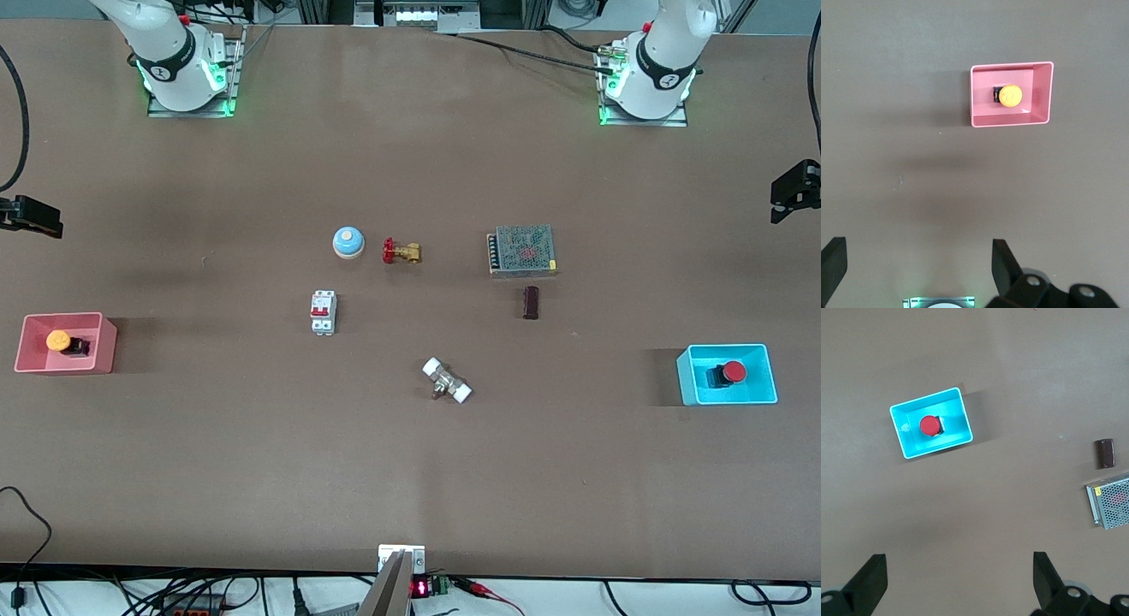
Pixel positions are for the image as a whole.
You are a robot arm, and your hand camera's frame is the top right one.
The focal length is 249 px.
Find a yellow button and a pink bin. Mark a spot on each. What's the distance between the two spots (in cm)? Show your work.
Yellow button: pixel (1010, 96), depth ≈ 42.6 cm
Pink bin: pixel (1010, 120), depth ≈ 48.2 cm
Offset in the image plane ≈ 3.7 cm
Depth offset = 48.2 - 42.6 = 5.6 cm
Distance = √(offset in the image plane² + depth offset²) = √(3.7² + 5.6²) = 6.7 cm
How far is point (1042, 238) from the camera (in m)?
0.615
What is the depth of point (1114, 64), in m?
0.492
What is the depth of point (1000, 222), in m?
0.598
